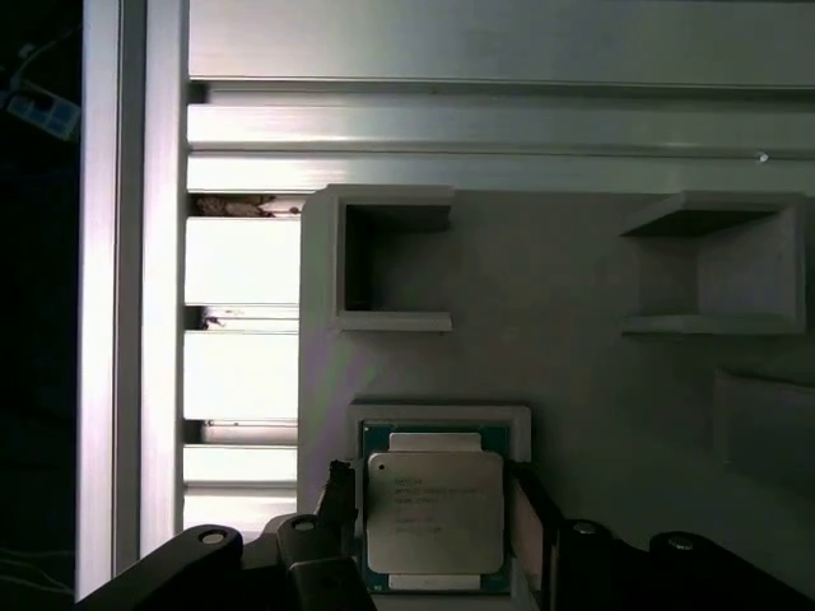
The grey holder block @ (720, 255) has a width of 47 millimetres.
